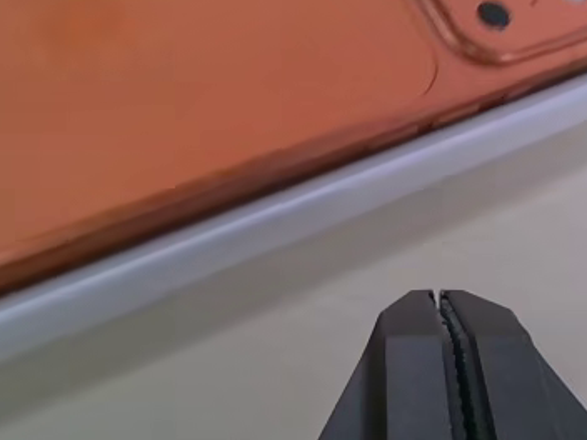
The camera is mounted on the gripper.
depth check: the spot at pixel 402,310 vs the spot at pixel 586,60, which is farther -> The spot at pixel 586,60.
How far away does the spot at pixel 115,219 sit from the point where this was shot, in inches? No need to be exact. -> About 4 inches.
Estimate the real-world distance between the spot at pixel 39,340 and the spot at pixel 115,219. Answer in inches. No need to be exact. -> About 1 inch.
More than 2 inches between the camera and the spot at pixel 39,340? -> Yep.
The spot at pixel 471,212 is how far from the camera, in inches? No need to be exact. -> About 5 inches.
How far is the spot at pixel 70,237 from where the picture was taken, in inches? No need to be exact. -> About 4 inches.
